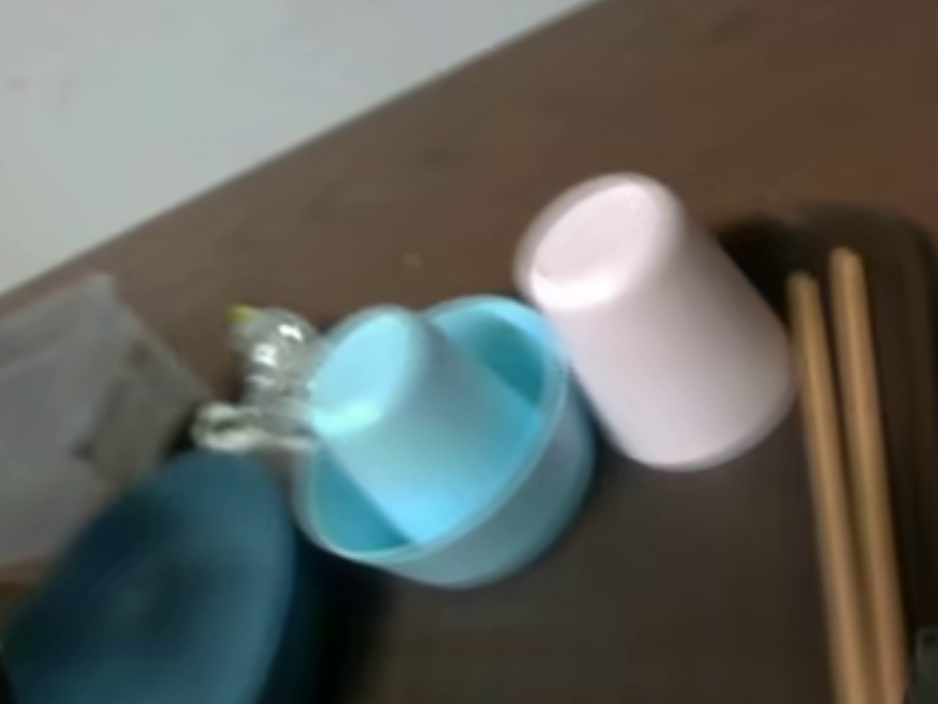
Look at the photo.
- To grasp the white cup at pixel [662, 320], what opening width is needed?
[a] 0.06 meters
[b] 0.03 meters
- [a] 0.06 meters
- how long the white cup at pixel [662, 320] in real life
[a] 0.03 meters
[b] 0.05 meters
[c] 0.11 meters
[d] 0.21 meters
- [c] 0.11 meters
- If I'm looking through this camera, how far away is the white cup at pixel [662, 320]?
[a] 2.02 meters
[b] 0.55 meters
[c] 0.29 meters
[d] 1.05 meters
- [c] 0.29 meters
